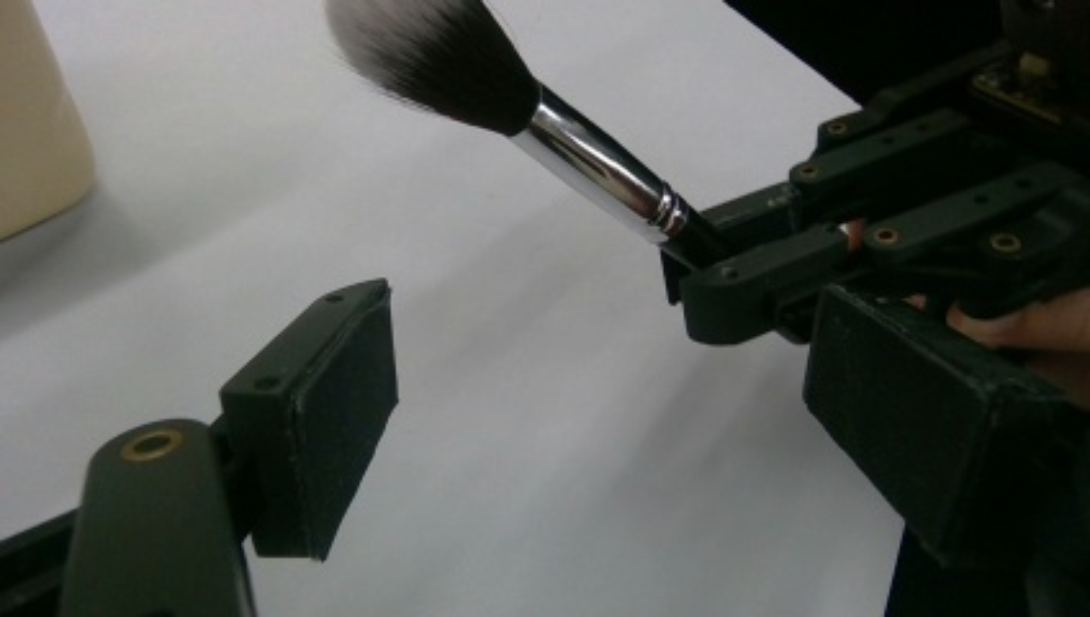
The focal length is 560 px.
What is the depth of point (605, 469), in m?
0.212
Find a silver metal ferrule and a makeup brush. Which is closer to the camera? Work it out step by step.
Silver metal ferrule: at (561, 137), depth ~ 10.7 cm
Makeup brush: at (430, 47), depth ~ 8.6 cm
Comparison: 8.6 < 10.7
Closer to the camera: makeup brush
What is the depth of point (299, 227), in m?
0.217
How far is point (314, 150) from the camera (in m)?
0.238
